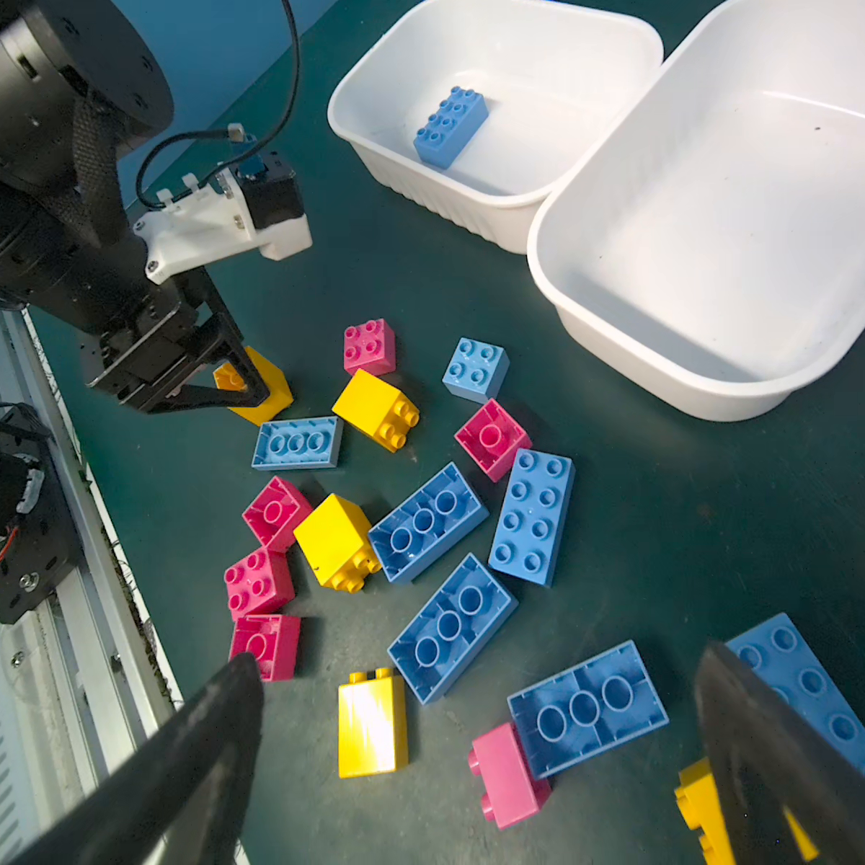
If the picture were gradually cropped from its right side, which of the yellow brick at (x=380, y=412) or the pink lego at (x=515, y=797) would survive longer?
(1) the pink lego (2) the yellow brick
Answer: 2
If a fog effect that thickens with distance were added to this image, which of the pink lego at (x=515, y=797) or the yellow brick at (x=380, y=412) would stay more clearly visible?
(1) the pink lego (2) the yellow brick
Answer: 1
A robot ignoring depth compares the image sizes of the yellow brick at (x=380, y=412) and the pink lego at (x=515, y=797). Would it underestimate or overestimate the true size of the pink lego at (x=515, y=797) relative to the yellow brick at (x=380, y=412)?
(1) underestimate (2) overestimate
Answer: 2
